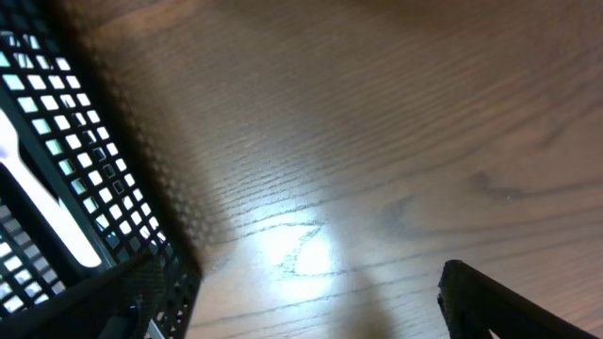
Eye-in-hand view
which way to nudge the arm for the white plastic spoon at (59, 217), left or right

left

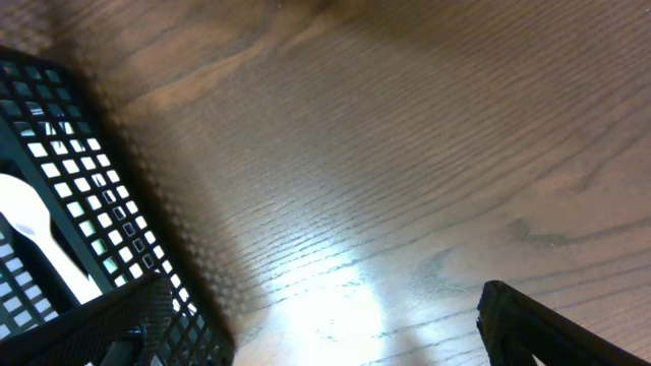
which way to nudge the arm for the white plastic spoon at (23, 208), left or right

left

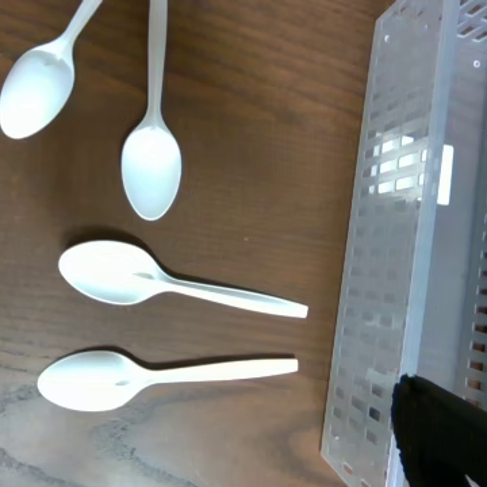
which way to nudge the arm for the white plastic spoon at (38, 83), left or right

left

